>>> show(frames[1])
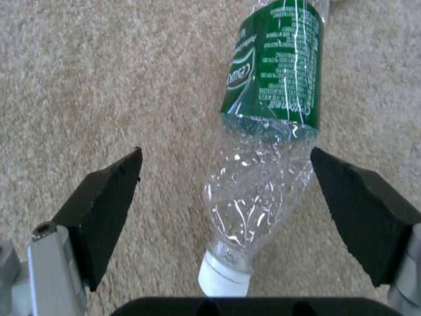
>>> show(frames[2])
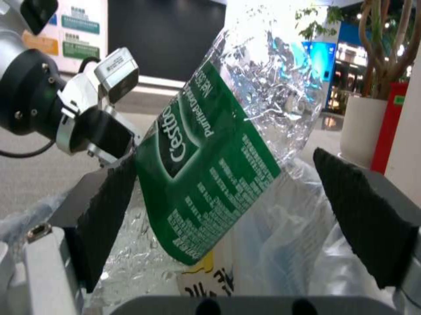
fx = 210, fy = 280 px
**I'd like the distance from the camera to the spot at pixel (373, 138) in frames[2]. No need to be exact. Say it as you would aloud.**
One thousand five hundred eighty-one millimetres.

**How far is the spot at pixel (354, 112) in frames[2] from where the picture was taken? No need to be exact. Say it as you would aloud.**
One thousand six hundred fifty-seven millimetres.

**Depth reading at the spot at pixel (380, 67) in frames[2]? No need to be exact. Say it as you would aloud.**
One thousand six hundred sixty-two millimetres.

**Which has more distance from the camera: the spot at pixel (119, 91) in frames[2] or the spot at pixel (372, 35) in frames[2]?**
The spot at pixel (372, 35) in frames[2].

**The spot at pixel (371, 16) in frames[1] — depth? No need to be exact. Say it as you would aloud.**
One hundred ninety-eight millimetres.

